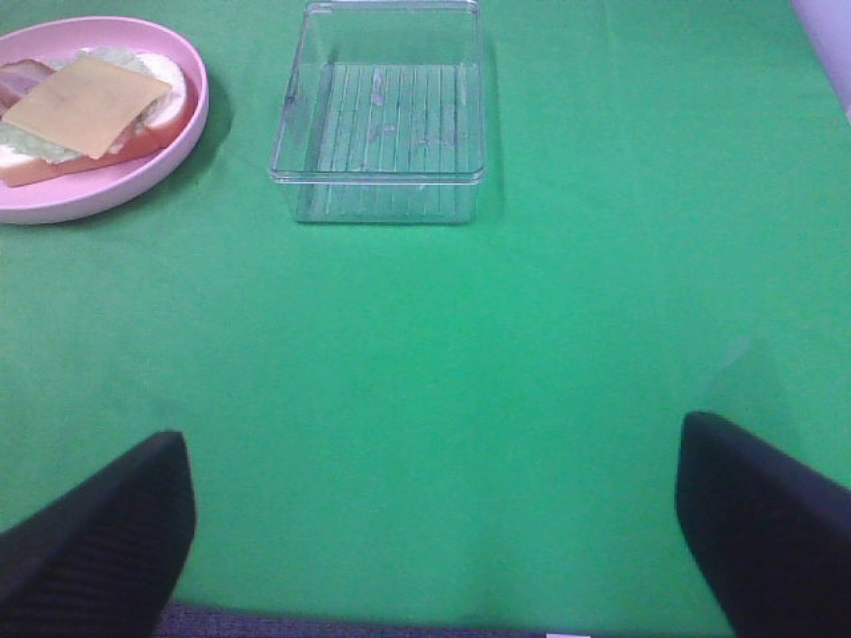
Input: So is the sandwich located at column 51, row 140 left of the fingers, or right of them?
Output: That's left.
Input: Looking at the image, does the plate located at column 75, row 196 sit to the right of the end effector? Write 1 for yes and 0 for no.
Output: 0
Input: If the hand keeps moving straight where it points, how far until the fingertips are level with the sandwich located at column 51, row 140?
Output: About 14.4in.
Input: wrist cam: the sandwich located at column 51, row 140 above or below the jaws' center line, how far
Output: Should be 0.3in up.
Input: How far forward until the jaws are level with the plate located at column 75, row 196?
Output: Estimated 12.7in.
